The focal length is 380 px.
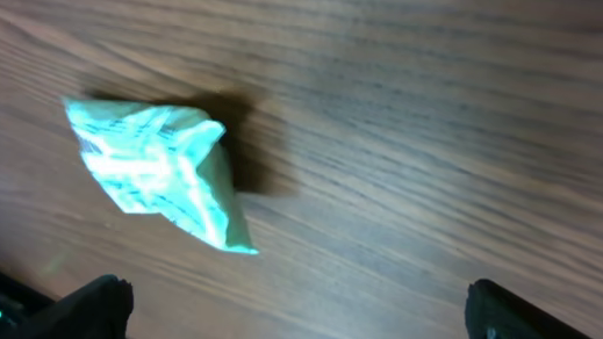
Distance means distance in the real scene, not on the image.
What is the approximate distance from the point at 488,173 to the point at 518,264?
0.051 m

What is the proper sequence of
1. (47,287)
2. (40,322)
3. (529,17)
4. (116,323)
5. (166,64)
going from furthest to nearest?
(47,287)
(166,64)
(529,17)
(116,323)
(40,322)

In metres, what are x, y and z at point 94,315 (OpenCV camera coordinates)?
(-0.044, 0.031, 0.080)

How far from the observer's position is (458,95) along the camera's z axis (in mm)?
139

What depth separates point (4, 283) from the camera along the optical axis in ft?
1.559

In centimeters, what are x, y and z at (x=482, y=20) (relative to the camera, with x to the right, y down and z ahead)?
(6.0, -4.9, 12.2)

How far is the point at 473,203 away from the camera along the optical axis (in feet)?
0.533

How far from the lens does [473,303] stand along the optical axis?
94 mm

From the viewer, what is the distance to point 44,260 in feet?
1.328

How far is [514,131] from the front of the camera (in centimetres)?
13.9

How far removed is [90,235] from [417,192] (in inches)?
11.25

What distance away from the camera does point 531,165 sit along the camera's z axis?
0.143 m

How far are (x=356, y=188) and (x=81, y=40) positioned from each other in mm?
164

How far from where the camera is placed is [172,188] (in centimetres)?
18.5

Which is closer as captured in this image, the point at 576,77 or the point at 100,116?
the point at 576,77

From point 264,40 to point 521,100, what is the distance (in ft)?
0.332

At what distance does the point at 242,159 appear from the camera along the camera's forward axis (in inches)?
7.96

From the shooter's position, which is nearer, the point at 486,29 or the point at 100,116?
the point at 486,29

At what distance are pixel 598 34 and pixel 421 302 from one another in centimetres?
15.4

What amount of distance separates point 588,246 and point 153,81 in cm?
21.4

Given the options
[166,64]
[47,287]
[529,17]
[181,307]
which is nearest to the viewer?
[529,17]

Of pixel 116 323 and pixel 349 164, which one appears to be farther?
pixel 349 164

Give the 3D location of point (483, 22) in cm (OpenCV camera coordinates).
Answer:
(6.0, -4.9, 12.2)
